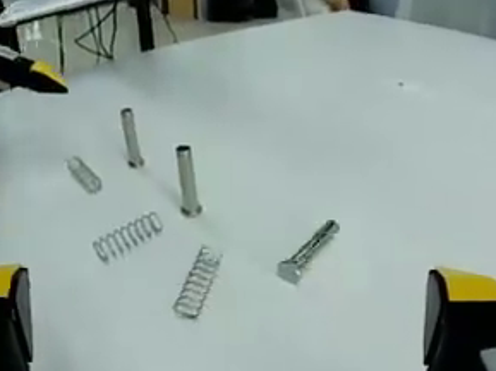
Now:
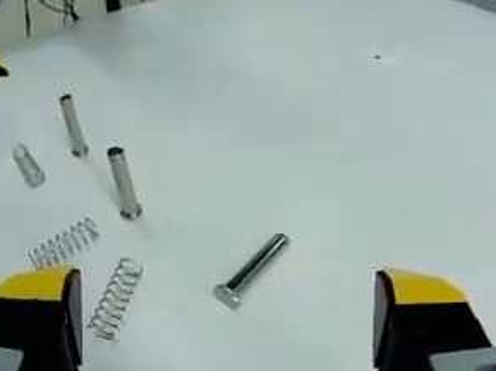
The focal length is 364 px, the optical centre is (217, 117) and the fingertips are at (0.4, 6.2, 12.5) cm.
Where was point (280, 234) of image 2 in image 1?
[331, 220]
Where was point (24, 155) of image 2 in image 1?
[79, 165]
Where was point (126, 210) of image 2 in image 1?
[186, 207]
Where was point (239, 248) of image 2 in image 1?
[296, 234]
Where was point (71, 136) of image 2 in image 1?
[128, 148]
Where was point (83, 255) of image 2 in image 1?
[146, 245]
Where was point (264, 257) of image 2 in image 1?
[320, 240]
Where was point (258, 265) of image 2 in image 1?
[315, 246]
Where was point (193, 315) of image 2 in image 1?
[259, 290]
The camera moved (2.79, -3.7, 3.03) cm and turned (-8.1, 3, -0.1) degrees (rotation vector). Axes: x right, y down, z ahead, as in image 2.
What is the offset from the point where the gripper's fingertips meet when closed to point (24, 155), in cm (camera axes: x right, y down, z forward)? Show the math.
In image 1: (79, 165)
Lens distortion: significant, but it mostly cancels in the depth
Corrected for the turn = (79, 165) rotated by (8.1, -3, 0.1) degrees = (58, 113)
Disparity in y = 113 − 155 = -42 px
Pixels from centre = 113 − 117 = -4 px
Depth = (focal length × move down − pixels from centre × move ahead) / disparity = (364 × (-3.7) − (-4) × 3.03) / (-42) = (-1346.8 − (-12.12)) / (-42) = -1334.68 / (-42) = 31.8 cm
Right of the camera ≈ -18.7 cm
Down from the camera ≈ 3.7 cm
Offset = (right, down, depth) − fingertips = (-18.7, 3.7, 31.8) − (0.4, 6.2, 12.5) = (-19.1, -2.5, 19.3) cm
Between the fingers? no
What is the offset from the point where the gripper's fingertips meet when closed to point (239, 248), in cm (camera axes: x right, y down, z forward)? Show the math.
In image 1: (296, 234)
Lens distortion: small
Corrected for the turn = (296, 234) rotated by (8.1, -3, 0.1) degrees = (274, 179)
Disparity in y = 179 − 248 = -69 px
Pixels from centre = 179 − 117 = 62 px
Depth = (focal length × move down − pixels from centre × move ahead) / disparity = (364 × (-3.7) − 62 × 3.03) / (-69) = (-1346.8 − 187.86) / (-69) = -1534.66 / (-69) = 22.2 cm
Right of the camera ≈ 1.4 cm
Down from the camera ≈ 8.4 cm
Offset = (right, down, depth) − fingertips = (1.4, 8.4, 22.2) − (0.4, 6.2, 12.5) = (1.0, 2.2, 9.7) cm
Between the fingers? no
